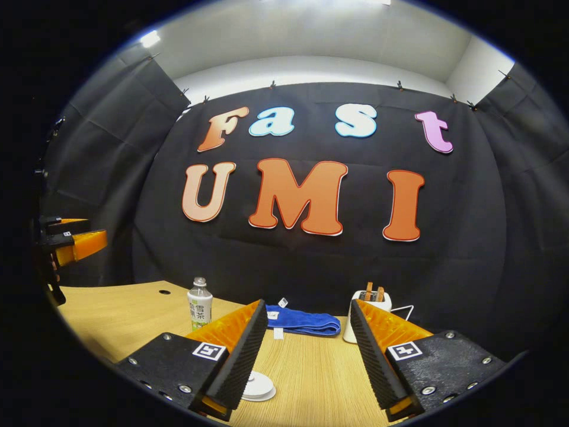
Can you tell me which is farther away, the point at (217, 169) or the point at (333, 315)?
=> the point at (217, 169)
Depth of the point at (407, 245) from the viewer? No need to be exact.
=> 22 inches
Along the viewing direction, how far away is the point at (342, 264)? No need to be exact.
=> 24 inches
